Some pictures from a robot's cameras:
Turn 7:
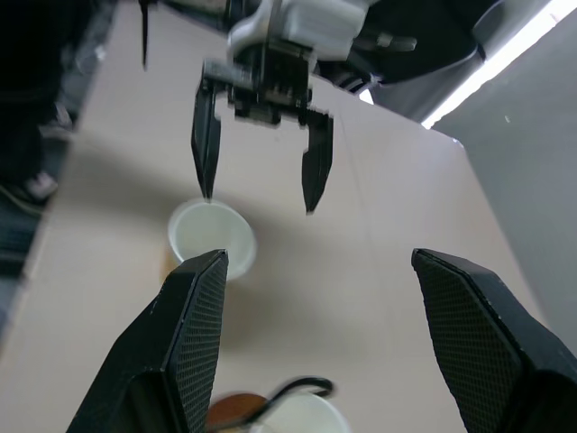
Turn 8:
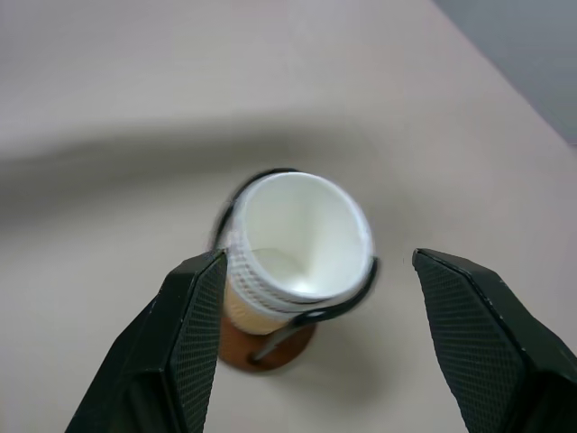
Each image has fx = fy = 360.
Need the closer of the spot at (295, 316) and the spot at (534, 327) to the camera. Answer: Looks like the spot at (534, 327).
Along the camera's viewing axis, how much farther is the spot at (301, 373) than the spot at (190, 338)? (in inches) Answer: It's 8.5 inches deeper.
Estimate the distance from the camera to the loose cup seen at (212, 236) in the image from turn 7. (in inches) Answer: Looks like 13.8 inches.
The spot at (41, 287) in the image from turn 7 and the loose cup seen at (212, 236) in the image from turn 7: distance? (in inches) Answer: The distance is about 5.9 inches.
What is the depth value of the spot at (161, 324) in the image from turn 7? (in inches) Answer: I'd estimate 2.6 inches.
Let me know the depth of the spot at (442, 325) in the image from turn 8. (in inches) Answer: Roughly 3.4 inches from the viewpoint.
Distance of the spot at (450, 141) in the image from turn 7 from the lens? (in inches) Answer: That's 35.1 inches.
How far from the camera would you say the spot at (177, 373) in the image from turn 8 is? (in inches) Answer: Looks like 2.4 inches.
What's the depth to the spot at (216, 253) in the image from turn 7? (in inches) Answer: Depth: 3.9 inches.
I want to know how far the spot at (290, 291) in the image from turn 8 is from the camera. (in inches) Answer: The spot at (290, 291) in the image from turn 8 sits about 7.3 inches away.
